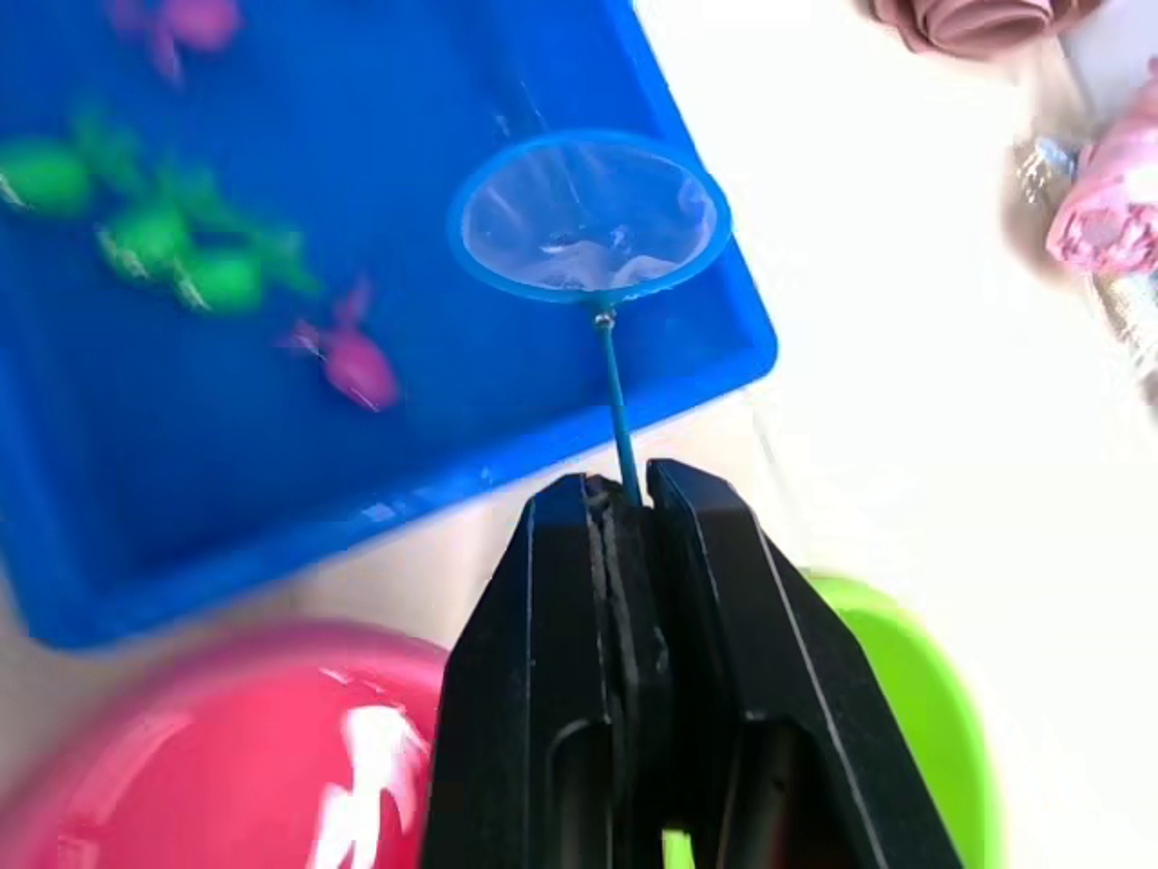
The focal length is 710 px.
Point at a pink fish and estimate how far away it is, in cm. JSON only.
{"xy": [359, 372], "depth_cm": 21.5}
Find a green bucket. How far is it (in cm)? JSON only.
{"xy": [938, 719], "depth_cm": 22.8}
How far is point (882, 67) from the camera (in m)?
0.416
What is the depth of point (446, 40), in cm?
26.4
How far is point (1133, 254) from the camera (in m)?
0.436
